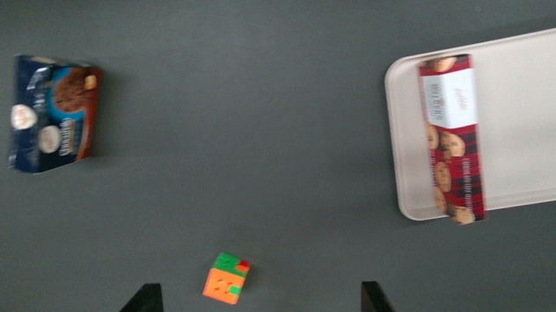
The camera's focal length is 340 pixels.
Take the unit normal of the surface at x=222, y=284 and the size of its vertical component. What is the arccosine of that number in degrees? 3°
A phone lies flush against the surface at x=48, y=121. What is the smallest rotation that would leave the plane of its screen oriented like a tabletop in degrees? 77°
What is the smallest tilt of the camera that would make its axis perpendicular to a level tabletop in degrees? 13°
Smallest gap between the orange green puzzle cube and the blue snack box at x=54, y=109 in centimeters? 28 centimetres
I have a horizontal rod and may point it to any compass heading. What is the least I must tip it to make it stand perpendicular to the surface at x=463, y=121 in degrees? 82°
